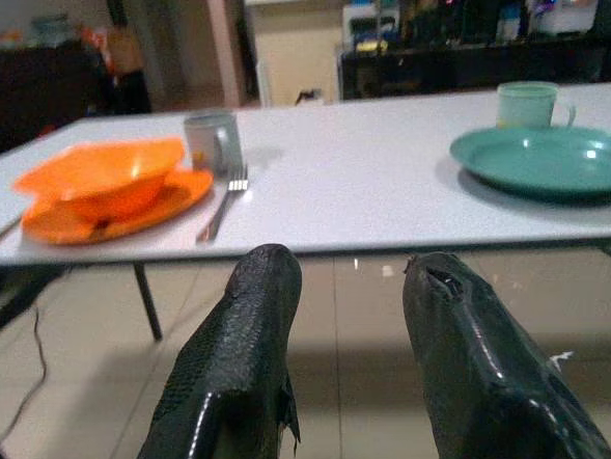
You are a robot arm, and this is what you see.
(1) Quick one: depth of the point at <111, 180>?
Solution: 529 mm.
(2) Tell me the distance from the viewpoint to the point at <526, 219>.
Solution: 410 mm.
(3) Is the gap between the camera and the point at <244, 275> smaller than 30 mm? Reply YES or NO.
Solution: NO.
(4) farther from camera: the point at <196, 231> than the point at <28, 207>? Reply YES or NO.
Solution: NO.
(5) Compute the depth of the point at <137, 164> in camera coordinates.
Solution: 536 mm.
(6) please estimate depth for the point at <470, 194>
Solution: 467 mm.
(7) Q: distance between the point at <196, 231> and the point at <244, 275>?
Solution: 391 mm.
